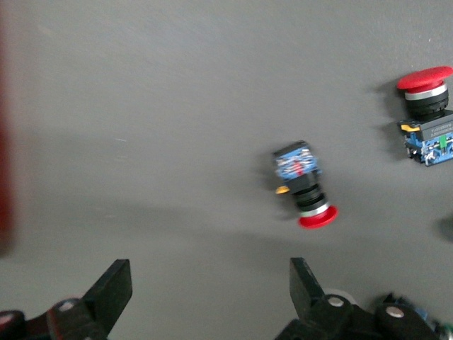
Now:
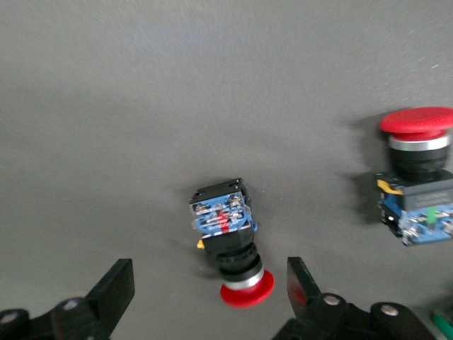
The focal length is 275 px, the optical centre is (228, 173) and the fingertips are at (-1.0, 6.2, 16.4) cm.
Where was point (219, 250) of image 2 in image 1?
[297, 189]
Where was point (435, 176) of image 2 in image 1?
[441, 113]
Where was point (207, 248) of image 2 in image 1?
[288, 188]
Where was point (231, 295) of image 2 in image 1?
[306, 221]
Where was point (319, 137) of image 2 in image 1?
[353, 103]
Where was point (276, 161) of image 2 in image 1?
[325, 124]
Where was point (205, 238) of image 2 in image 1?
[286, 182]
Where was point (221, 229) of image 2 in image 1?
[297, 173]
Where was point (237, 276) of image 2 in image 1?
[309, 207]
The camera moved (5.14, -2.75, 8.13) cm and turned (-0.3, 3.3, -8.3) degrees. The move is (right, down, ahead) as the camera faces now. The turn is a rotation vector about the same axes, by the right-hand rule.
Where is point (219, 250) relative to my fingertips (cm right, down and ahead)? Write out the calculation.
Same point in image 1: (297, 189)
Lens distortion: small
With the camera's turn undone = (297, 189) rotated by (0.3, -3.3, 8.3) degrees = (278, 196)
Disparity in x = 278 − 219 = 59 px
Pixels from centre = 278 − 228 = 50 px
Depth = (focal length × move right − pixels from centre × move ahead) / disparity = (275 × 5.14 − 50 × 8.13) / 59 = (1413.5 − 406.5) / 59 = 1007 / 59 = 17.1 cm
Right of the camera = (x − centre x) × depth / focal length = (219 − 228) × 17.1 / 275 = -0.6 cm
Down from the camera = (y − centre y) × depth / focal length = (250 − 173) × 17.1 / 275 = 4.8 cm
Offset = (right, down, depth) − fingertips = (-0.6, 4.8, 17.1) − (-1.0, 6.2, 16.4) = (0.4, -1.4, 0.7) cm
Would closing now pinch that exact spot? maybe
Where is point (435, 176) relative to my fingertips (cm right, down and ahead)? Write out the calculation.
Same point in image 1: (441, 113)
Lens distortion: small
With the camera's turn undone = (441, 113) rotated by (0.3, -3.3, 8.3) degrees = (423, 143)
Disparity in y = 143 − 176 = -33 px
Pixels from centre = 143 − 173 = -30 px
Depth = (focal length × move down − pixels from centre × move ahead) / disparity = (275 × (-2.75) − (-30) × 8.13) / (-33) = (-756.25 − (-243.9)) / (-33) = -512.35 / (-33) = 15.5 cm
Right of the camera = (x − centre x) × depth / focal length = (435 − 228) × 15.5 / 275 = 11.7 cm
Down from the camera = (y − centre y) × depth / focal length = (176 − 173) × 15.5 / 275 = 0.2 cm
Offset = (right, down, depth) − fingertips = (11.7, 0.2, 15.5) − (-1.0, 6.2, 16.4) = (12.7, -6.0, -0.9) cm
Would closing now pinch that exact spot? no
